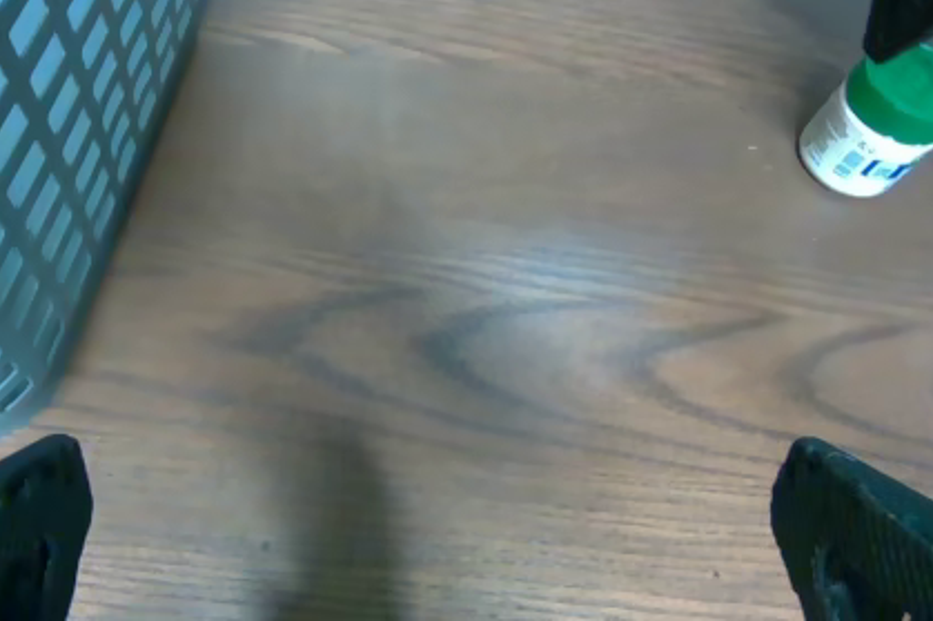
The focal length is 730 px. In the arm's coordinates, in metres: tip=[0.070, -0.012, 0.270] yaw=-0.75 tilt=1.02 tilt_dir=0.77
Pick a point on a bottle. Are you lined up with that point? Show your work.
Bottle: pixel (902, 99)
Where the gripper would land if lowered vertically: (370, 618)
Offset right in the picture ≈ 0.297 m
Offset up in the picture ≈ 0.265 m
Picture right, in the arm's axes = (cos(yaw), sin(yaw)) = (cos(-0.75), sin(-0.75)) = (0.732, -0.682)
Picture up, in the arm's axes = (-sin(yaw), cos(yaw)) = (0.682, 0.732)
Move = offset right × picture right + offset up × picture up = 0.297 × (0.732, -0.682) + 0.265 × (0.682, 0.732) = (0.398, -0.009) m
New position = tip + move = (0.070, -0.012) + (0.398, -0.009) = (0.468, -0.021) m
Length of the move = √(0.398² + (-0.009)²) = 0.398 m
Lined up (within 0.02 m)? 0.398 ≥ 0.02, so no
